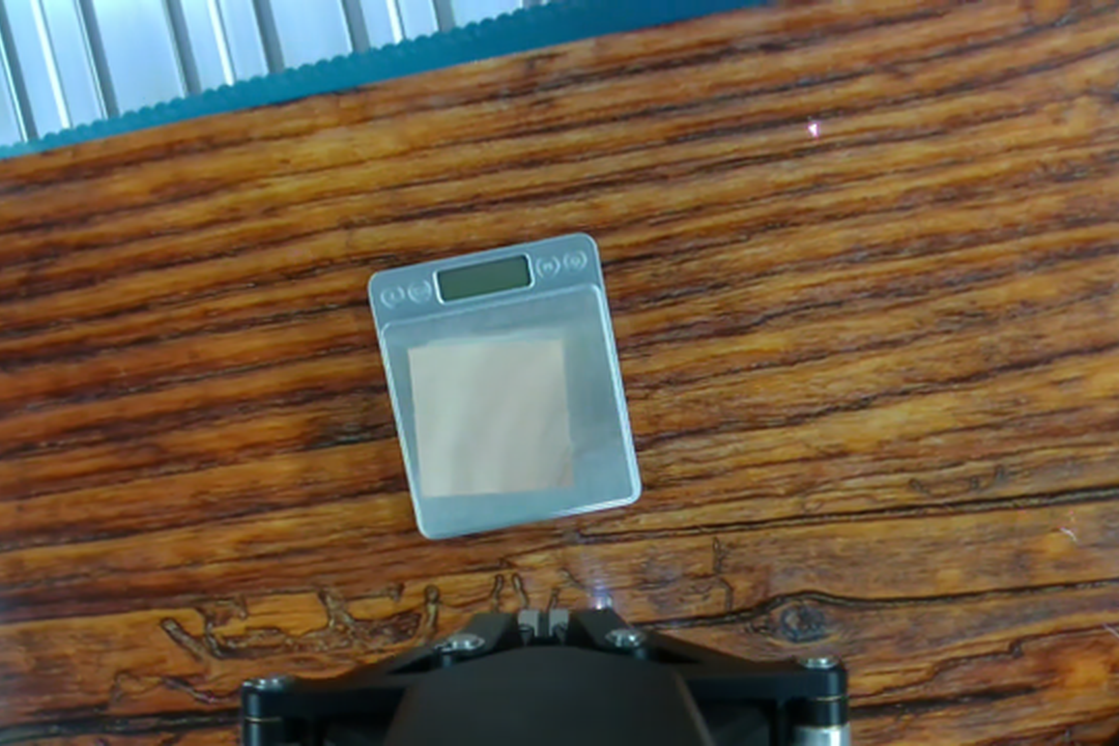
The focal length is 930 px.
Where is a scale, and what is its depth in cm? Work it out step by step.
Pixel: (494, 322)
Opposite edges: (479, 254), (529, 521)
Span in pixels = √((529 - 479)² + (521 - 254)²) = 272 px
Real span ≈ 12.4 cm
Depth = focal length × real span / span in pixels = 930 × 12.4 / 272 = 42.4 cm
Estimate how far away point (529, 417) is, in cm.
42.7
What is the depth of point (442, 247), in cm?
43.3
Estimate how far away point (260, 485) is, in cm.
44.6
